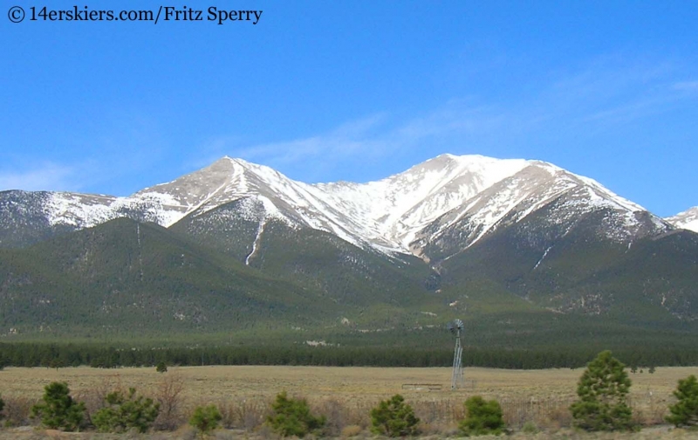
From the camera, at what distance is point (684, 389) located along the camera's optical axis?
4659cm

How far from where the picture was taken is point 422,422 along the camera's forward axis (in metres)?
51.2

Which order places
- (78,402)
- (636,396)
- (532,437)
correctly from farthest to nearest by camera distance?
1. (636,396)
2. (78,402)
3. (532,437)

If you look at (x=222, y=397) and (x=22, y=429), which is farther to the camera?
(x=222, y=397)

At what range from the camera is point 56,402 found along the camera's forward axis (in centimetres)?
5297

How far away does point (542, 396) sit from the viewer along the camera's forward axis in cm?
7688

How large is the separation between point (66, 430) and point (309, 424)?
1397 centimetres

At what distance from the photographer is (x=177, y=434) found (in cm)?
5053

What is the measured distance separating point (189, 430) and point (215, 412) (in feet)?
5.42

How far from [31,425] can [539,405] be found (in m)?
30.9

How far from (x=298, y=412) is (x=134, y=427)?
9.37 m

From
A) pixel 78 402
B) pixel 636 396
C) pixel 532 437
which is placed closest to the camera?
pixel 532 437

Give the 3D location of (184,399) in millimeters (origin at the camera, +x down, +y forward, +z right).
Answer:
(12198, 63688, -11189)

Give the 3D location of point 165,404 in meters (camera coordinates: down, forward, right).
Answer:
(10.63, 53.91, -10.58)

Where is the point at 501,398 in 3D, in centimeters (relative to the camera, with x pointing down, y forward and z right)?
(1424, 7469, 1215)

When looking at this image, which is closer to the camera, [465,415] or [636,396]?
[465,415]

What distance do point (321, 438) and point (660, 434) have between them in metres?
17.0

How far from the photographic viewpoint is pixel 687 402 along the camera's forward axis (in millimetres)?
46062

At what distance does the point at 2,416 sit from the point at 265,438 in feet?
58.9

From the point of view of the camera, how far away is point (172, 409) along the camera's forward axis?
54.2m

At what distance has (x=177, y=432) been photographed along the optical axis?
51.0 meters

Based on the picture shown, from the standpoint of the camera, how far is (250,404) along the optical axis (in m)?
59.2
